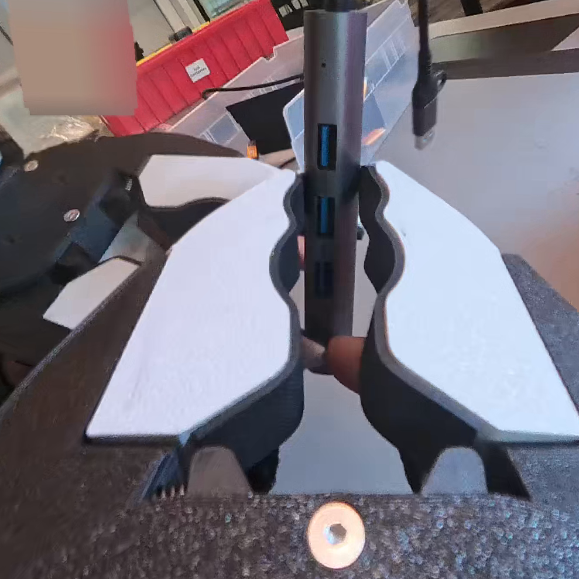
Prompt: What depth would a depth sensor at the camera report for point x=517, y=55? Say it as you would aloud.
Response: Four hundred thirty-eight millimetres.

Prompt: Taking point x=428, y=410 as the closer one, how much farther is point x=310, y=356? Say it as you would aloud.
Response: Seventy-five millimetres.

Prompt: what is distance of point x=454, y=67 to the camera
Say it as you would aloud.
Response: Five hundred six millimetres.

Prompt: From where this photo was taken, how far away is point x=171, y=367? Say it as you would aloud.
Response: Seventy-seven millimetres.

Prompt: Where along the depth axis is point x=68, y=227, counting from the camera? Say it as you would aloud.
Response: One hundred seventy-nine millimetres.

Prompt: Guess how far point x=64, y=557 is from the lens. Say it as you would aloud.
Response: Fifty-six millimetres.

